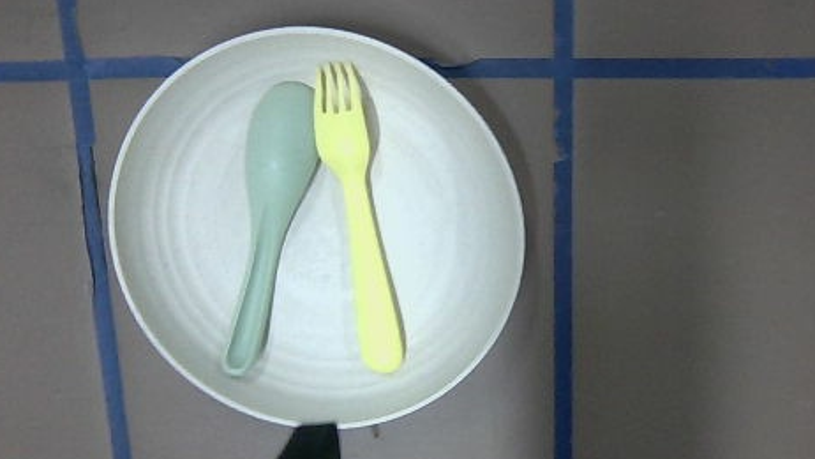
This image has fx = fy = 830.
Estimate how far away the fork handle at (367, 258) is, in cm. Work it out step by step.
Real size: about 10.4 cm
Endpoints: (353, 175), (386, 372)
Size in the image = sqrt((386 - 353)^2 + (372 - 175)^2) = 200 px
Distance from the camera = focal length * real size / size in the image = 830 * 10.4 / 200 = 43.2 cm
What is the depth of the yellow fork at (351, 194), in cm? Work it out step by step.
Real size: about 15.7 cm
Endpoints: (330, 64), (380, 371)
Size in the image = sqrt((380 - 330)^2 + (371 - 64)^2) = 311 px
Distance from the camera = focal length * real size / size in the image = 830 * 15.7 / 311 = 41.9 cm
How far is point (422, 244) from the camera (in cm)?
42.6
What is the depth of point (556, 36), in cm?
40.5
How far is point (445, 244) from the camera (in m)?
0.426
